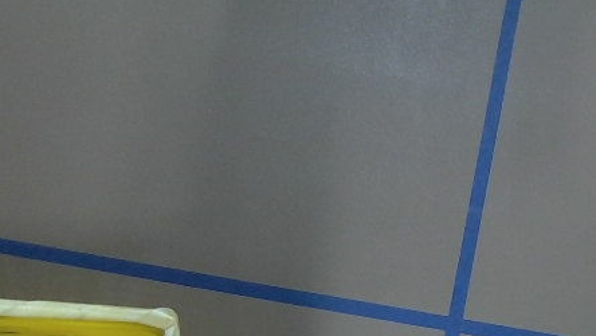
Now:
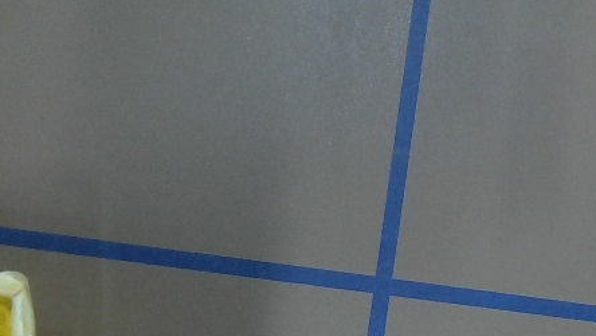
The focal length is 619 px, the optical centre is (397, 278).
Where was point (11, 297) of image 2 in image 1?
[164, 329]
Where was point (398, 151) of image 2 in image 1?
[472, 209]
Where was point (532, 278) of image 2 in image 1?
[584, 323]
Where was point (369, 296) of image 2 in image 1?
[442, 333]
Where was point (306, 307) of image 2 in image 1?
out of view
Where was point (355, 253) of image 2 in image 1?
[432, 295]
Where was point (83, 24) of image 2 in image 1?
[213, 95]
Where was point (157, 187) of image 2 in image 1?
[268, 233]
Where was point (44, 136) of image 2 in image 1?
[177, 187]
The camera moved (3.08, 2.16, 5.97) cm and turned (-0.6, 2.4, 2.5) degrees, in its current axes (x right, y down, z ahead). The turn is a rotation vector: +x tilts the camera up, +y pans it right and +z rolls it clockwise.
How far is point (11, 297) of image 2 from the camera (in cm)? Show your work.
Match in image 1: (164, 329)
Lens distortion: small
Corrected for the turn = (164, 329) rotated by (0.6, -2.4, -2.5) degrees = (137, 334)
Shift in x = 137 - 11 = 126 px
Pixels from centre = 137 - 397 = -260 px
Depth = (focal length × move right - pixels from centre × move ahead) / shift = (619 × 3.08 - (-260) × 5.97) / 126 = (1906.52 - (-1552.2)) / 126 = 3458.72 / 126 = 27.5 cm
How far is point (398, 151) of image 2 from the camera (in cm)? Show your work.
Match in image 1: (472, 209)
Lens distortion: small
Corrected for the turn = (472, 209) rotated by (0.6, -2.4, -2.5) degrees = (443, 200)
Shift in y = 200 - 151 = 49 px
Pixels from centre = 200 - 278 = -78 px
Depth = (focal length × move down - pixels from centre × move ahead) / shift = (619 × 2.16 - (-78) × 5.97) / 49 = (1337.04 - (-465.66)) / 49 = 1802.7 / 49 = 36.8 cm
